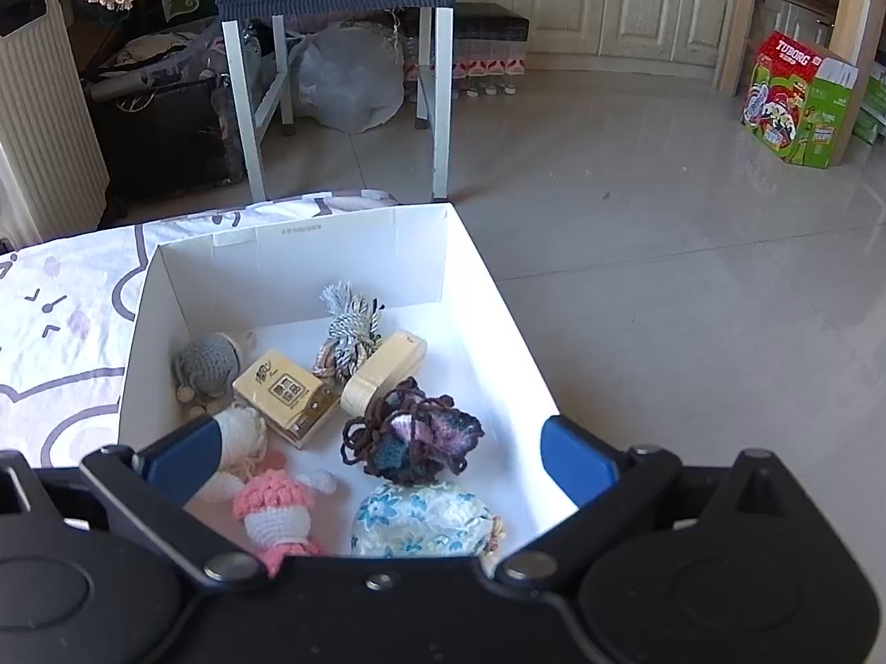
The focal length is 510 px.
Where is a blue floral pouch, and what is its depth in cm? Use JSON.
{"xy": [423, 518], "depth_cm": 31.8}
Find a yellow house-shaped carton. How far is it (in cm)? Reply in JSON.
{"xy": [282, 392], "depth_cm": 39.0}
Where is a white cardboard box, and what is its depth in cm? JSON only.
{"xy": [306, 265], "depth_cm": 45.1}
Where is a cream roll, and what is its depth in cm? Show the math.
Location: (385, 375)
Edges: (348, 413), (418, 336)
Size in the image = sqrt((418 - 348)^2 + (413 - 336)^2) = 104 px
Real size ≈ 8.5 cm
Depth = focal length * real size / size in the image = 510 * 8.5 / 104 = 41.7 cm
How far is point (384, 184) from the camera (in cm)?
100.7
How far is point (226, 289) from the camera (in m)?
0.448
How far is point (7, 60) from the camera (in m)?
0.512
